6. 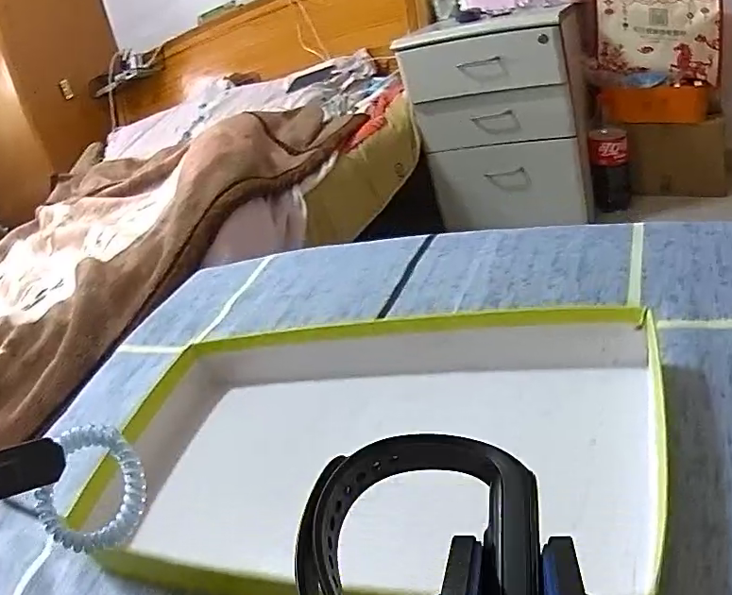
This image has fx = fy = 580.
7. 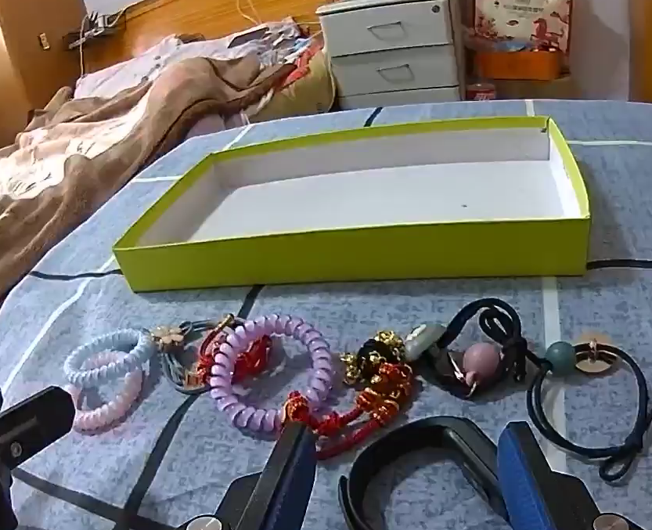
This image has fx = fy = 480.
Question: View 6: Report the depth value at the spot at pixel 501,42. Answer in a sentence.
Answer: The camera sees the spot at pixel 501,42 at a depth of 1.20 m.

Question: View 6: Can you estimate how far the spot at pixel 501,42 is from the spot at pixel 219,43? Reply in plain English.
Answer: Straight-line distance, the spot at pixel 219,43 to the spot at pixel 501,42: 1.19 m.

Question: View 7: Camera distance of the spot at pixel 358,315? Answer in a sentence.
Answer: The spot at pixel 358,315 lies at roughly 0.23 m from the camera.

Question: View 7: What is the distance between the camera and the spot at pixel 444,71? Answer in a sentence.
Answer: In camera coordinates, the spot at pixel 444,71 has a depth of 1.34 m.

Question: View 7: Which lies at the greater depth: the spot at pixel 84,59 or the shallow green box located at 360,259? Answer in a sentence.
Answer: From the camera's viewpoint, the farther of the spot at pixel 84,59 and the shallow green box located at 360,259 is the spot at pixel 84,59.

